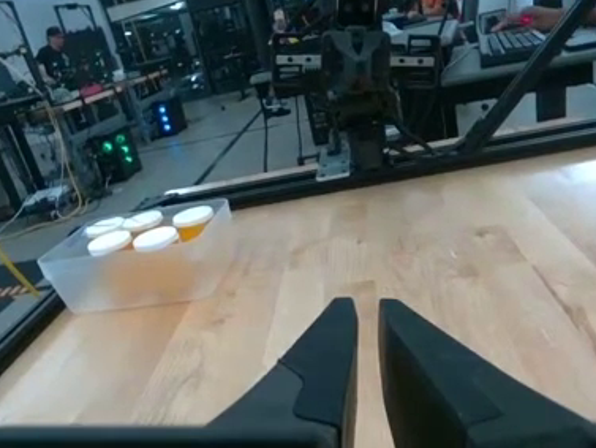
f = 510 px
1. With respect to the gripper, is the cap at (x=157, y=238) located on the left or on the right?
It's left for the cap at (x=157, y=238).
2. How far ahead, along the approach direction, is the cap at (x=157, y=238) from the gripper fingers, in centimeters?
38.6 centimetres forward.
